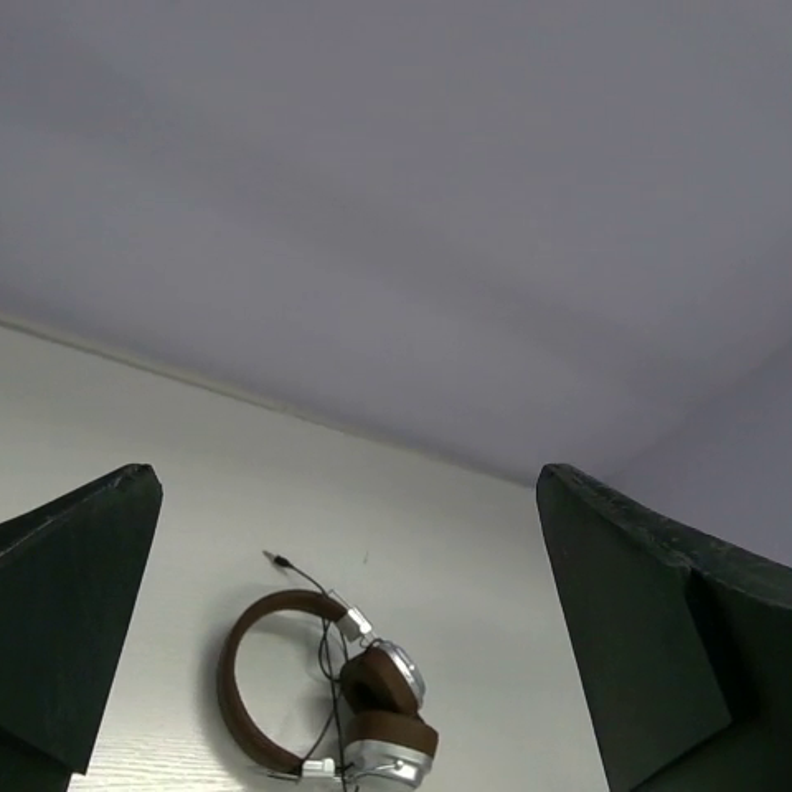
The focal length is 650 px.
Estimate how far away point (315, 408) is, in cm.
84.2
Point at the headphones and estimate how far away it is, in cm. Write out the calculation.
Position in the image: (390, 746)
Endpoints: (218, 675), (423, 698)
Apparent size = √((423 - 218)² + (698 - 675)²) = 206 px
True size ≈ 17.3 cm
Distance from the camera = focal length · true size / apparent size = 650 · 17.3 / 206 = 54.6 cm
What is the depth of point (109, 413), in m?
0.65
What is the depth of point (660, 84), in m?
0.60
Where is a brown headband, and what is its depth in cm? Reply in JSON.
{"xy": [261, 749], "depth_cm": 49.5}
